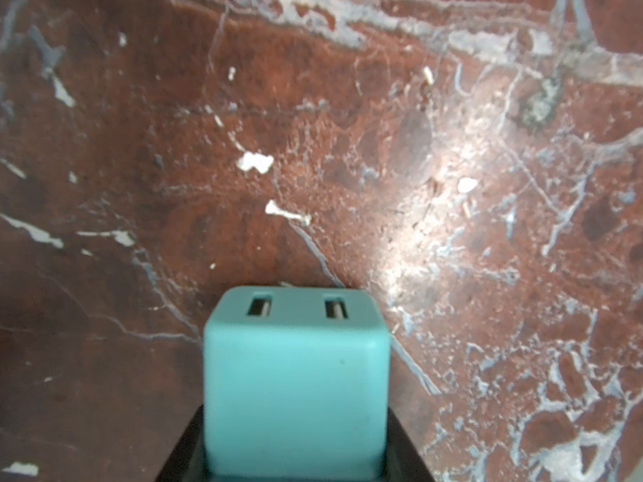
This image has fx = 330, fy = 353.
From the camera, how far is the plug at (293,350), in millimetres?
69
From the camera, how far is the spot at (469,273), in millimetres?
96
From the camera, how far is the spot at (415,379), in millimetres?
103
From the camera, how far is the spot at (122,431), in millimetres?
101
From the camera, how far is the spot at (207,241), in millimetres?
89
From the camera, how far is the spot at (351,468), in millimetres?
74
